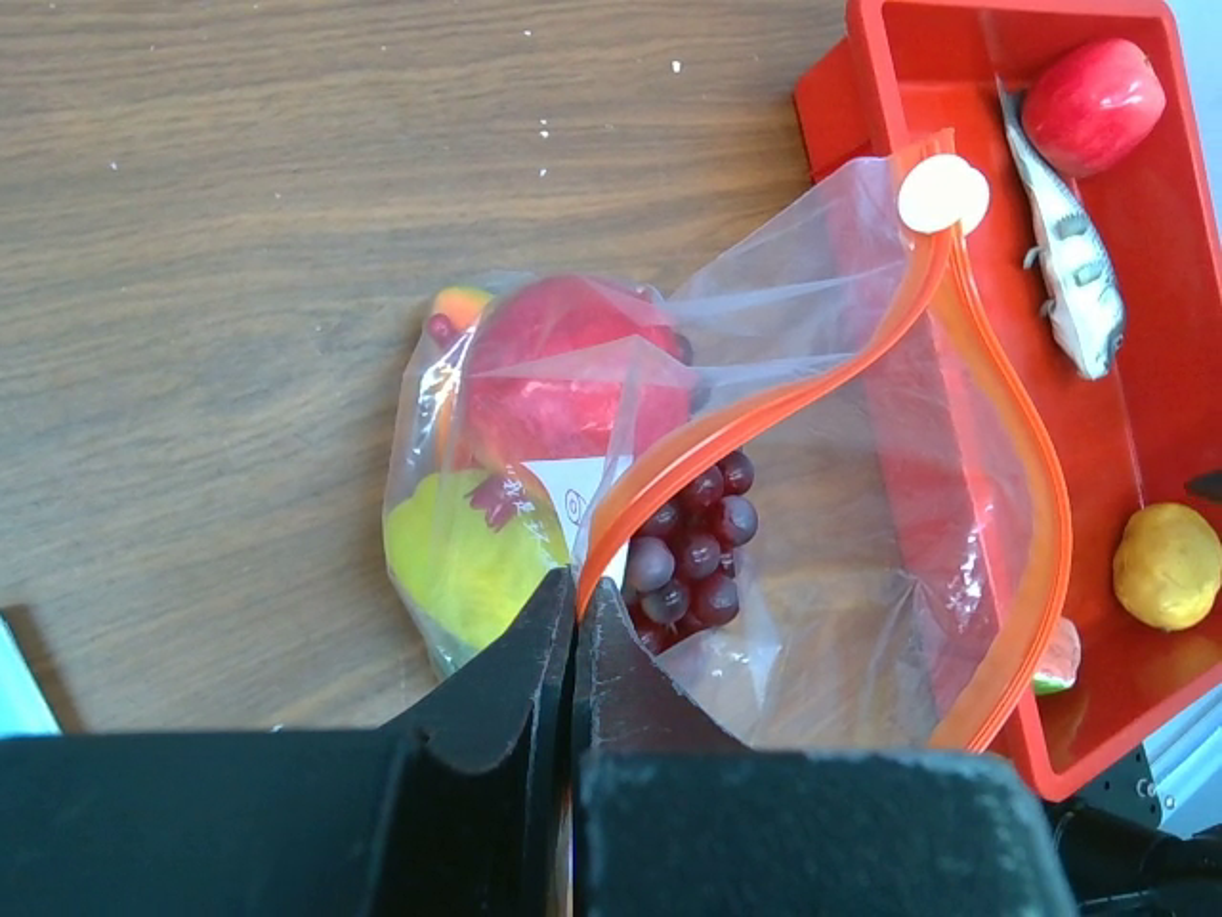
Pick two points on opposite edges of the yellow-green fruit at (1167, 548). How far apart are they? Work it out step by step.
Actual span ≈ 8.9 cm
Edges: (1167, 503), (1167, 629)
Span in pixels = 629 − 503 = 126 px
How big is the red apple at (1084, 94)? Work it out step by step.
Actual span ≈ 7.6 cm
Edges: (1053, 63), (1135, 146)
Span in pixels = √((1135 − 1053)² + (146 − 63)²) = 117 px
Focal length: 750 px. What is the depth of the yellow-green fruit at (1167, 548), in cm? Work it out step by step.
Distance from the camera = focal length × actual span / span in pixels = 750 × 8.9 / 126 = 53.0 cm
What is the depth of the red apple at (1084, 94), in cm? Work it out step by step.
Distance from the camera = focal length × actual span / span in pixels = 750 × 7.6 / 117 = 48.7 cm
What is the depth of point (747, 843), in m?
0.03
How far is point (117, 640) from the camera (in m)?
0.28
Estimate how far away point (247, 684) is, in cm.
29.5
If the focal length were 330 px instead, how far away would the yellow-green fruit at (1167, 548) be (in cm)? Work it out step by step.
Distance from the camera = focal length × actual span / span in pixels = 330 × 8.9 / 126 = 23.3 cm
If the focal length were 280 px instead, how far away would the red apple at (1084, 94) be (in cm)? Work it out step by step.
Distance from the camera = focal length × actual span / span in pixels = 280 × 7.6 / 117 = 18.2 cm
